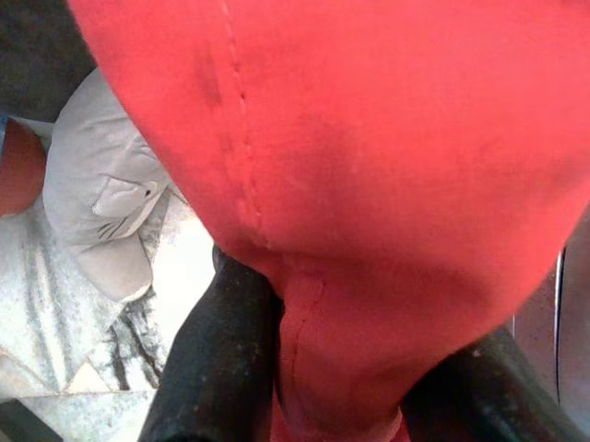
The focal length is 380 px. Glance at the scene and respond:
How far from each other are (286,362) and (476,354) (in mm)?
29

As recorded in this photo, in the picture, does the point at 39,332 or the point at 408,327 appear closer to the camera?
the point at 408,327

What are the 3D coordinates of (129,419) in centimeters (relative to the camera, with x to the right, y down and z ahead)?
(-29.6, 35.2, 65.7)

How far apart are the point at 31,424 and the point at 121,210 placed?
0.46 m

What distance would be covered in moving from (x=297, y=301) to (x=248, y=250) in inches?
0.46

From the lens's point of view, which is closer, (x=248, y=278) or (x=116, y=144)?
(x=248, y=278)

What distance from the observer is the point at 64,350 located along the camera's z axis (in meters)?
0.67

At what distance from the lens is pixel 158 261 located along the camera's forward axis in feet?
2.14

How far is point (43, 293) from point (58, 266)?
0.185 ft

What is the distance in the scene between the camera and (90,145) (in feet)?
1.43

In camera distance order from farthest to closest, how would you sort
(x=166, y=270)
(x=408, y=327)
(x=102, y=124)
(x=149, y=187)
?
(x=166, y=270) → (x=149, y=187) → (x=102, y=124) → (x=408, y=327)

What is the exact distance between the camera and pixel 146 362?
2.141 feet

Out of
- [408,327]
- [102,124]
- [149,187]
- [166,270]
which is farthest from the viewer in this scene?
[166,270]

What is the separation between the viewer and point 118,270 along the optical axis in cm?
60.1

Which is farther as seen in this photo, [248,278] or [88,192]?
[88,192]

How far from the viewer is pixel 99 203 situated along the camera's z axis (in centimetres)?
46.8

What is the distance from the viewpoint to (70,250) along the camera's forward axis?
551mm

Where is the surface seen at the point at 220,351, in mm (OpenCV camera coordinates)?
(-11, 19, 54)

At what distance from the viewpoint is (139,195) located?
49.4 centimetres

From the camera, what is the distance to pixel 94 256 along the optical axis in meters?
0.57

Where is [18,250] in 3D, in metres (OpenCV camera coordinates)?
(-0.504, 0.055, 0.674)

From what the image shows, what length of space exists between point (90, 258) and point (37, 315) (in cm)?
21.3

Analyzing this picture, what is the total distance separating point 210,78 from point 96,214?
1.609 feet
